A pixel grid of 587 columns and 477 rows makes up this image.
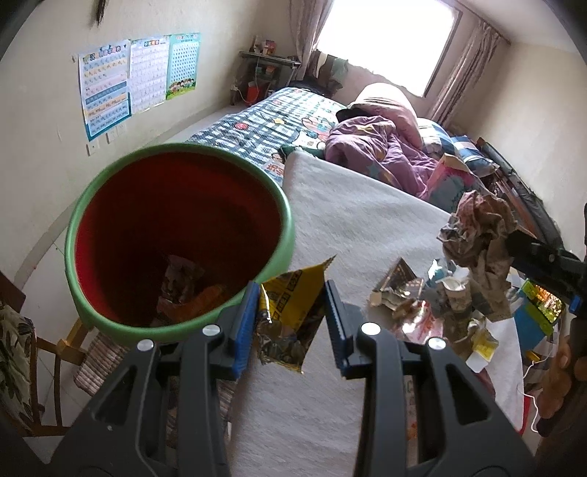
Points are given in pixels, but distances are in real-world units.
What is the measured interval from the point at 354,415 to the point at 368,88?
2.222 m

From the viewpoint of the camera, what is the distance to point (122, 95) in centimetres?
95.7

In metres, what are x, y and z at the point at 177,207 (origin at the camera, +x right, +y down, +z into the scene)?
(-0.166, -0.034, 0.297)

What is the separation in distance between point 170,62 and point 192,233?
172.5 centimetres

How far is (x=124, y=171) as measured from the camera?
0.698 ft

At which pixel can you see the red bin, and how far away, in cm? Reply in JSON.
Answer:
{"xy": [180, 235], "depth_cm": 32.9}

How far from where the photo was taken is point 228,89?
223.3 centimetres

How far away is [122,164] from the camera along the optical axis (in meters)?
0.206

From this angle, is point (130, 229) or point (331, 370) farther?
point (130, 229)

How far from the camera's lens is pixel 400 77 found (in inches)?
79.42

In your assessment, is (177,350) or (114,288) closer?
(177,350)

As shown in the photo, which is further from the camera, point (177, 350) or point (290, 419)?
point (290, 419)

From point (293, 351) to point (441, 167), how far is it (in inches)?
37.50

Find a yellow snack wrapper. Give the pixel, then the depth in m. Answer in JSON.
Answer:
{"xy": [290, 316], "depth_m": 0.110}

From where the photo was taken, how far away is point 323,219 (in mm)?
303

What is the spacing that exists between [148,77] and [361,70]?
228.3cm

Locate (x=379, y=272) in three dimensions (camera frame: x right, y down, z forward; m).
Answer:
(0.111, 0.053, 0.268)

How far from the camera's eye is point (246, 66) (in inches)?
87.33

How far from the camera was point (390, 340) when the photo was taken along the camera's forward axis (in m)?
0.068

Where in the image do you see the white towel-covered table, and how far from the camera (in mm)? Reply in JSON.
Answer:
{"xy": [367, 217], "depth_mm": 331}
